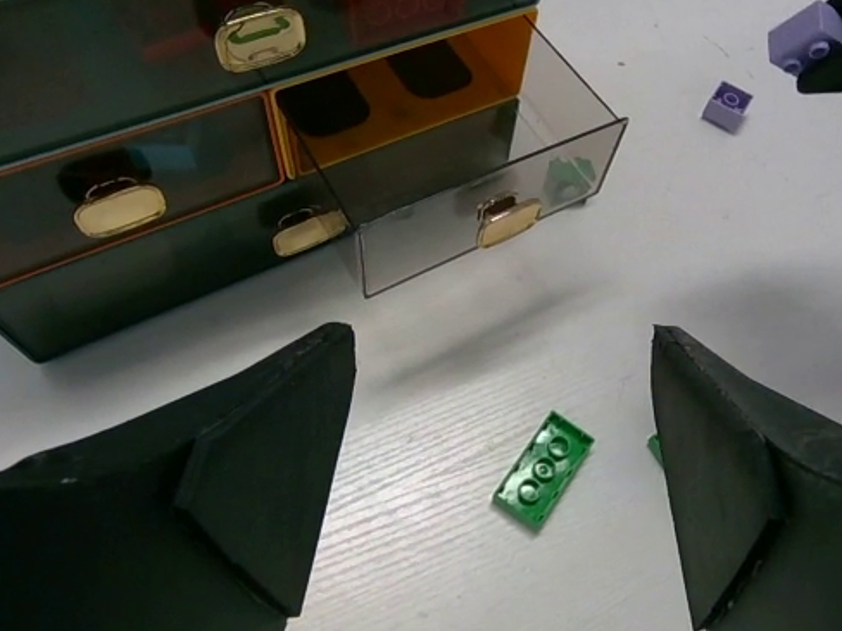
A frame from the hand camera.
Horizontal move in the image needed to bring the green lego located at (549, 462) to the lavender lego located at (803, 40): right.
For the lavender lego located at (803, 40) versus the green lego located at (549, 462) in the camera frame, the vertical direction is up.
